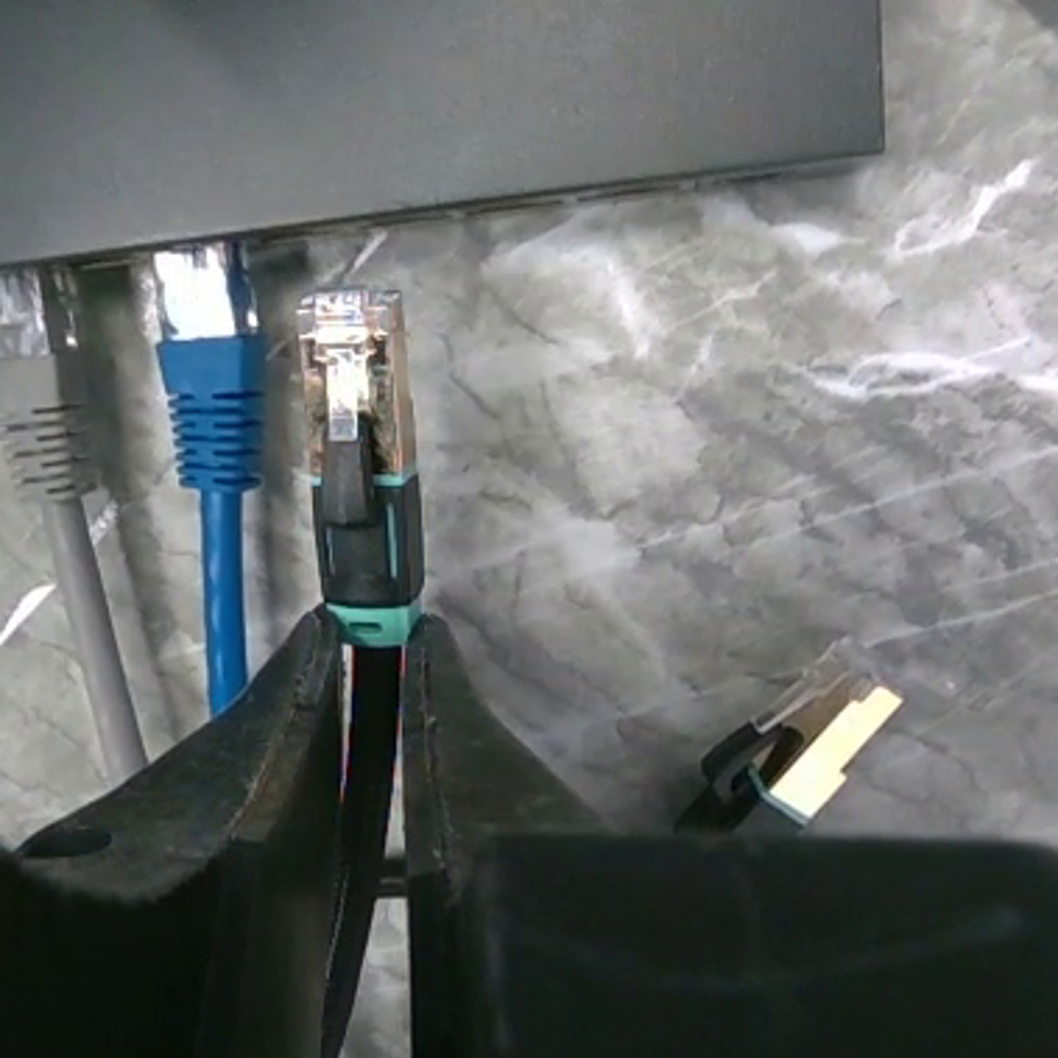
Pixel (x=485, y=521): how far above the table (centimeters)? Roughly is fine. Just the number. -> 0
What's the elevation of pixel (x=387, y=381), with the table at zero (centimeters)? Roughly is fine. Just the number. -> 3
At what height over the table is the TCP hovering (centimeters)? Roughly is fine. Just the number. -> 2
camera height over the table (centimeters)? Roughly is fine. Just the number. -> 16
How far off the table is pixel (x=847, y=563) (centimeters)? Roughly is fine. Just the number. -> 0
